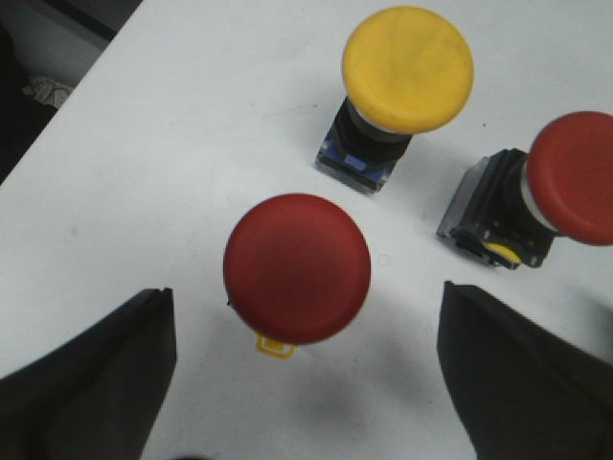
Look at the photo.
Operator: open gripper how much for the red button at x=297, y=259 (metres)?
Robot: ~0.038 metres
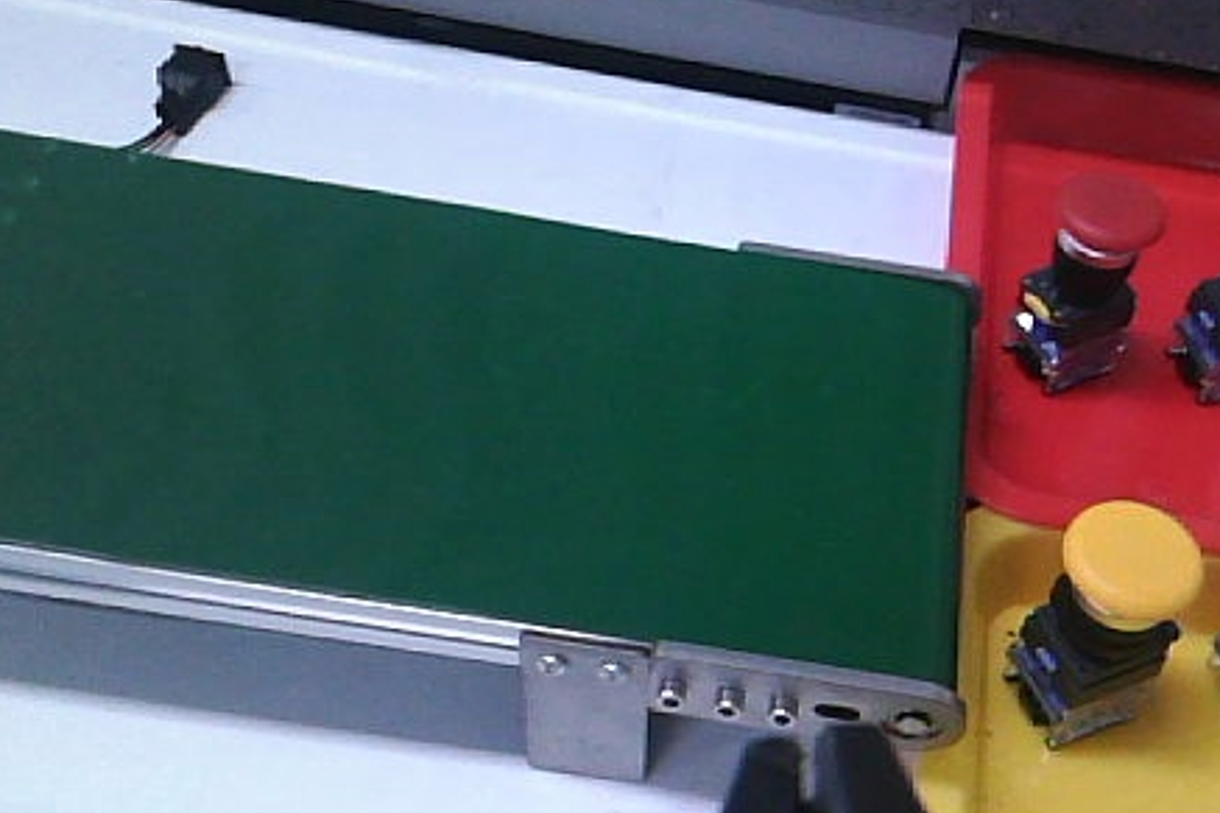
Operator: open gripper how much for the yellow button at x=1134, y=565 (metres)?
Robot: ~0.036 metres
